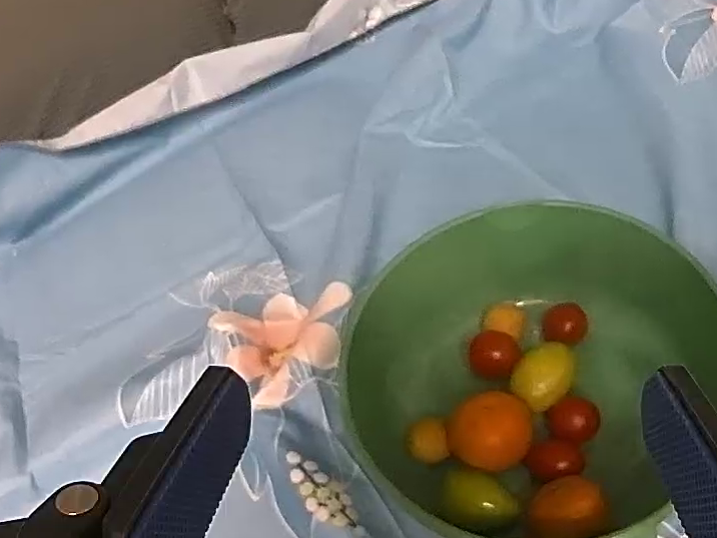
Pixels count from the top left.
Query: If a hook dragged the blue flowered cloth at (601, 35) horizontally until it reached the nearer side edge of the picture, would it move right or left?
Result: right
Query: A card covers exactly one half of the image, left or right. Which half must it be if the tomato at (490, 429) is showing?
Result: left
